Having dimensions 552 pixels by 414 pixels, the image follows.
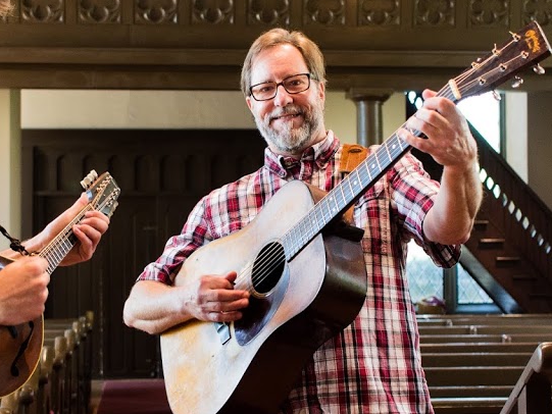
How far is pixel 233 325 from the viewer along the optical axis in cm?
224

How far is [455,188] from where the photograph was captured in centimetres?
192

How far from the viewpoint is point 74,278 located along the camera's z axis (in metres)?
12.6

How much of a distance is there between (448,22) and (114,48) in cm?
310

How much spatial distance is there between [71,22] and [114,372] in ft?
16.2

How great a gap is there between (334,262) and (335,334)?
0.55 feet

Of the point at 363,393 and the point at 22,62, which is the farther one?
the point at 22,62

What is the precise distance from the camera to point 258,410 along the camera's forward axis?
2.09 metres

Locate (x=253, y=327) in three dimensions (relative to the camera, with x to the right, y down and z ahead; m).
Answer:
(-0.05, 0.26, 2.14)

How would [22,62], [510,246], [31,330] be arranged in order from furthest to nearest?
1. [510,246]
2. [22,62]
3. [31,330]

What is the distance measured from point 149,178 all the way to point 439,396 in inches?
327

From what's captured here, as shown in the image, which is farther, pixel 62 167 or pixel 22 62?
pixel 62 167

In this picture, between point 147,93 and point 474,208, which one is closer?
point 474,208

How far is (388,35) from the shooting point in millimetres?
9484

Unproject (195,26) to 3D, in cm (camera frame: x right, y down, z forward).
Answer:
(-74, -166, 931)

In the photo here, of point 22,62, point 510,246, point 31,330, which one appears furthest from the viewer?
point 510,246

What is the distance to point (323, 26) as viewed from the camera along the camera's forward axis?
9395mm

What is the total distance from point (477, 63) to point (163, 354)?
1.07 meters

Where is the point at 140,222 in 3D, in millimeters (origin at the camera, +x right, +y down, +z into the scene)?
(-1717, 200, 12794)

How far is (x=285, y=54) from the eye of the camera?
2.27 metres

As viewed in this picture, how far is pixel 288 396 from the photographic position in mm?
2107

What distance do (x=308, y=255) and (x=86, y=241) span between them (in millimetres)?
445

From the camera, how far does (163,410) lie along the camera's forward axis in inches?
363
